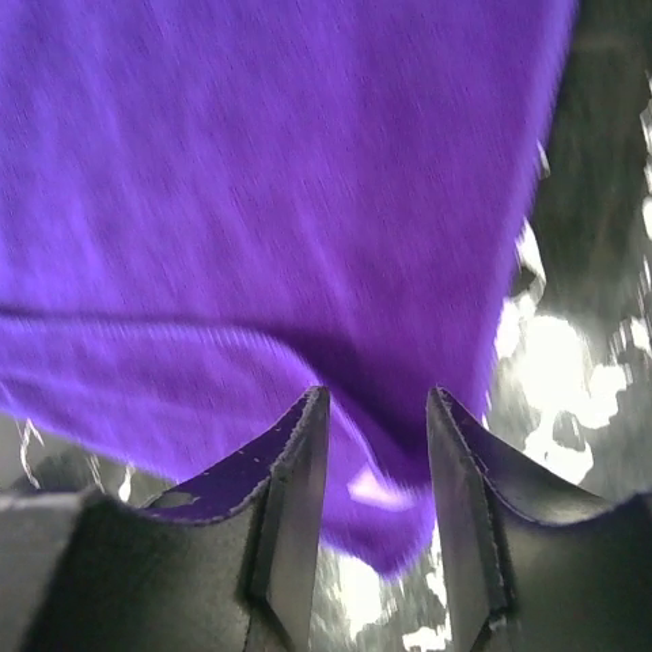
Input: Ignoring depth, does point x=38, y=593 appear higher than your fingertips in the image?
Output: No.
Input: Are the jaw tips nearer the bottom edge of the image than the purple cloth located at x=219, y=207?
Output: Yes.
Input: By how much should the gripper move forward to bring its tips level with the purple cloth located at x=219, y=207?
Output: Along the tool axis, the purple cloth located at x=219, y=207 sits beyond the tool tip by 0.084 m.
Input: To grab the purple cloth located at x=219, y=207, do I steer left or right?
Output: Aligning the TCP with the purple cloth located at x=219, y=207 requires a shift to the left.
